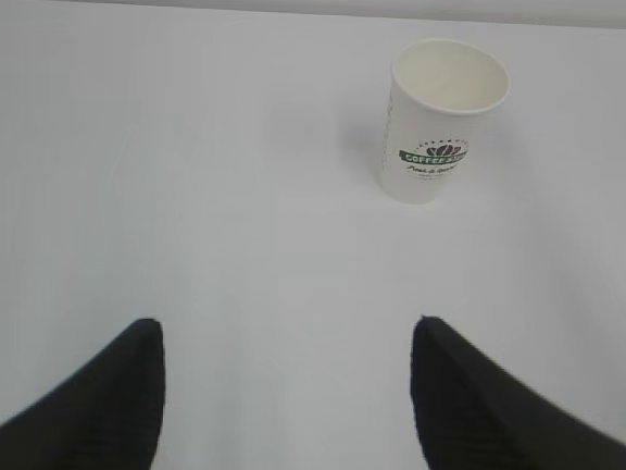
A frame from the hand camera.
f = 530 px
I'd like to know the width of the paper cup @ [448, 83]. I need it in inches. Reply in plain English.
I'd put it at 3.0 inches.
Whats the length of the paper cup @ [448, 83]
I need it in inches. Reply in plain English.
5.1 inches, roughly.
